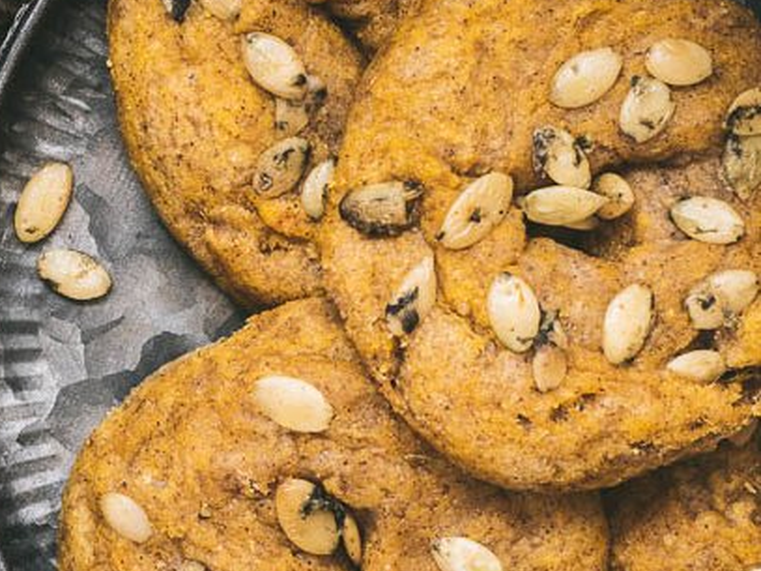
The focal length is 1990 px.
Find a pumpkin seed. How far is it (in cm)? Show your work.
Pixel: (382, 208)
Endpoints: (341, 216), (417, 201)
Size in pixels = √((417 - 341)² + (216 - 201)²) = 77 px
Real size ≈ 1.5 cm
Depth = focal length × real size / size in pixels = 1990 × 1.5 / 77 = 38.8 cm
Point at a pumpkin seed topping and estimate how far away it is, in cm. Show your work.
Pixel: (629, 324)
Endpoints: (616, 366), (640, 285)
Size in pixels = √((640 - 616)² + (366 - 285)²) = 84 px
Real size ≈ 1.6 cm
Depth = focal length × real size / size in pixels = 1990 × 1.6 / 84 = 37.9 cm
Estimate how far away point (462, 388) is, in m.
0.384
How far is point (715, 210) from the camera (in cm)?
38.7
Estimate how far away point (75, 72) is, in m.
0.456
